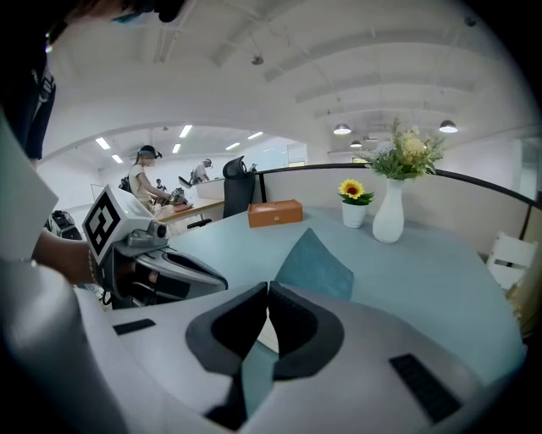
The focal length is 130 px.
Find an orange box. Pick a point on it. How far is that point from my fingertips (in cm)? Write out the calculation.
Where the fingertips would meet: at (262, 280), depth: about 10.7 cm
Orange box: at (284, 211), depth: about 55.1 cm
Ahead = object depth - fingertip depth = 55.1 - 10.7 = 44.4 cm
Right of the fingertips: about 6.9 cm
Down from the fingertips: about -9.0 cm
Total distance = sqrt(ahead^2 + right^2 + down^2) = sqrt(44.4^2 + 6.9^2 + (-9.0)^2) = 45.8 cm
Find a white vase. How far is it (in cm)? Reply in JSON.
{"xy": [352, 213], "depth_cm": 43.6}
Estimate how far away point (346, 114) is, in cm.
334.0
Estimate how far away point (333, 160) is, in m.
5.243
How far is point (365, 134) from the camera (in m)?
4.139
